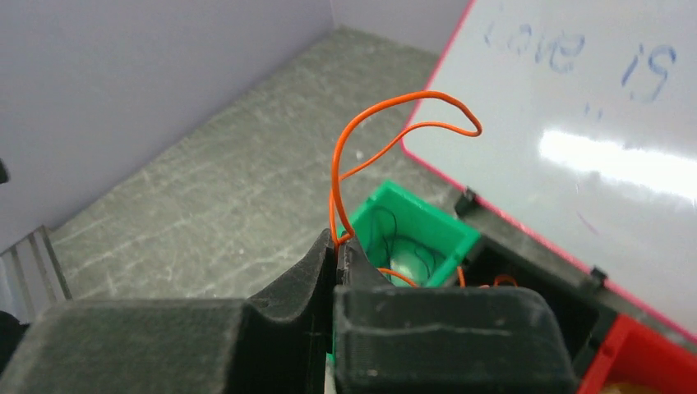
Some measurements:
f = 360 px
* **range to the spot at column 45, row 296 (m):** 0.51
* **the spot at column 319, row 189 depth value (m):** 0.52
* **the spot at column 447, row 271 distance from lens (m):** 0.32
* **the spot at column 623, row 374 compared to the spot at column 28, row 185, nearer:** spot at column 623, row 374
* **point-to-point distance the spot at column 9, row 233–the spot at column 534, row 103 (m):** 0.80
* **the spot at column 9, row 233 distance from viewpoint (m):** 0.58
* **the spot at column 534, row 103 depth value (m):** 0.39
